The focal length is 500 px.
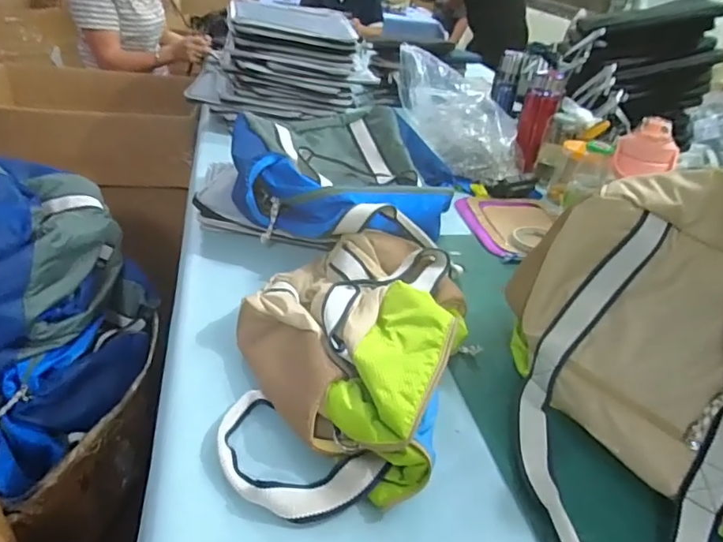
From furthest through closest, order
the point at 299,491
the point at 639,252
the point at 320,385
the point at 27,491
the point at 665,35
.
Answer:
the point at 665,35
the point at 27,491
the point at 639,252
the point at 320,385
the point at 299,491

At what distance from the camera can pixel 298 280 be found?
0.695m

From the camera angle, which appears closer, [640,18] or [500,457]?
[500,457]

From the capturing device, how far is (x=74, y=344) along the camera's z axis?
774mm

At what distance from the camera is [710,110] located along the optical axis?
6.331ft

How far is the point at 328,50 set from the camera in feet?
3.700

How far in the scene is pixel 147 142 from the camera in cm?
138.3

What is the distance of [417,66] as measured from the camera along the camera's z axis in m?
1.043

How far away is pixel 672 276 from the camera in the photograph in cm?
53.5

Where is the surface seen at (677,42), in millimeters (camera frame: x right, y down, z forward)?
(644, -468, 1039)

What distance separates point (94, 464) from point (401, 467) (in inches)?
18.78

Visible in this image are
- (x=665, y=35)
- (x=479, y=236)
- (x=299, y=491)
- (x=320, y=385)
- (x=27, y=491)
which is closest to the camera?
(x=299, y=491)

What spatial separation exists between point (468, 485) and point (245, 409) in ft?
0.775

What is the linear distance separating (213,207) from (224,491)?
47.8 cm

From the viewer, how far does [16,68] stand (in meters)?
1.467

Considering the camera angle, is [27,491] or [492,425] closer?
[492,425]

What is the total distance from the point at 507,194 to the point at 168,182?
0.948 m

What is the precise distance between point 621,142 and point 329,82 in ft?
2.078

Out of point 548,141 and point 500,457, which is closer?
point 500,457

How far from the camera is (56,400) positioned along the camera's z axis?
722mm

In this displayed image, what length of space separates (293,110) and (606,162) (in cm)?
68.8

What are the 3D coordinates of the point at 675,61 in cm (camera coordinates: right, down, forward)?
(63.8, -42.6, 103.6)

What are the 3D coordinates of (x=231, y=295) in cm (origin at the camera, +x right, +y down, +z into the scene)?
(-18.3, 3.4, 69.7)
